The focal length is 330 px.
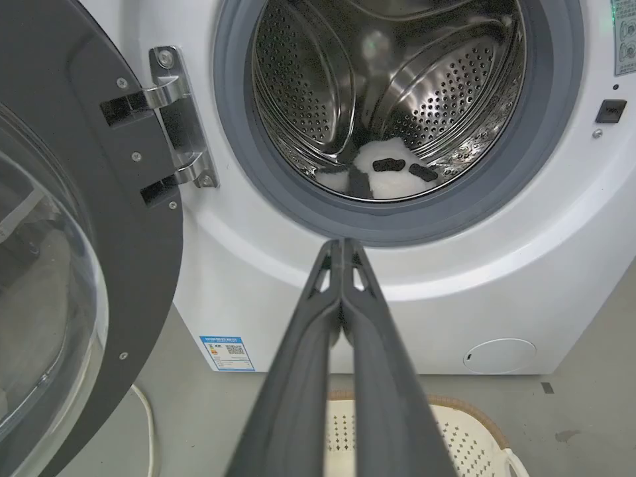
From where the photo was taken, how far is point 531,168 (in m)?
0.314

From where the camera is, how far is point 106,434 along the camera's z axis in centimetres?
58.0

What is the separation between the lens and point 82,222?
26.4 cm

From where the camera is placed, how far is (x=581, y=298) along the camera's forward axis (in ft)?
1.305

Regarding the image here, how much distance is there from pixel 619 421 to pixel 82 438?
748 millimetres

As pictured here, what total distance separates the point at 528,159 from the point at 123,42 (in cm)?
39.0

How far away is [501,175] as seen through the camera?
337mm

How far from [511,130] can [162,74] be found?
0.354 metres

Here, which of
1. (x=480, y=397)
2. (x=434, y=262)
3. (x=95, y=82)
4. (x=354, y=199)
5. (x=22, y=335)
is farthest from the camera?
(x=480, y=397)

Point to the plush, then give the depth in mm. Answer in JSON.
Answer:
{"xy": [389, 175], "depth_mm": 492}

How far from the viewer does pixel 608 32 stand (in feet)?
0.762

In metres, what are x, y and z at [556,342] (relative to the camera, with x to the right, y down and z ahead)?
(0.367, 0.162, 0.465)

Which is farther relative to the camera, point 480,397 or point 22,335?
point 480,397

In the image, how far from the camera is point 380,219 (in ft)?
1.386

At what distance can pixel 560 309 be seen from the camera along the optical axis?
41.5 cm

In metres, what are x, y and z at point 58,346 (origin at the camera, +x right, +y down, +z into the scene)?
(-0.220, 0.091, 0.289)

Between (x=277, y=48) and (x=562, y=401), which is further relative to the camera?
(x=562, y=401)

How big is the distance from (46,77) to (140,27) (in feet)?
0.333
